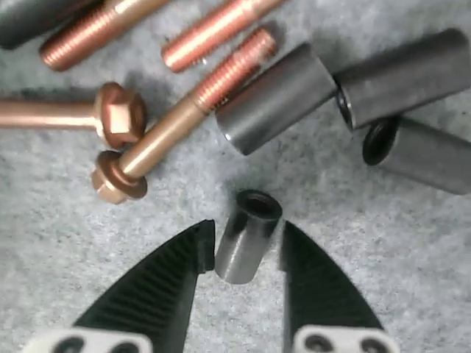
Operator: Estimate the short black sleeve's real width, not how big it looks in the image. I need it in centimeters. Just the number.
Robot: 1.7
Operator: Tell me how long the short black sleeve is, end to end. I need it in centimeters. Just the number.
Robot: 3.6
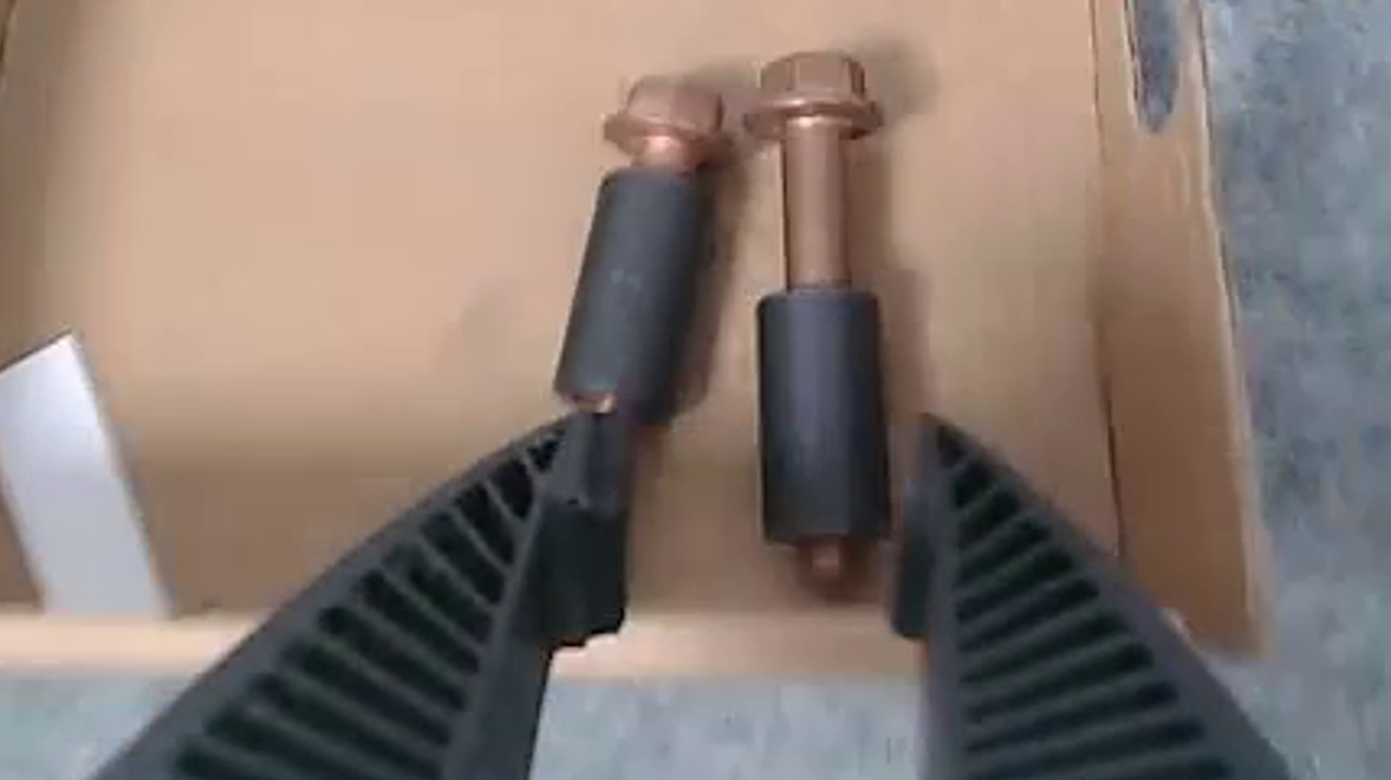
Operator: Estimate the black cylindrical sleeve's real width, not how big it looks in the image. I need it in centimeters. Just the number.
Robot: 1.8
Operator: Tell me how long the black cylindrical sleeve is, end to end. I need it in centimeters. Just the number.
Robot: 3.5
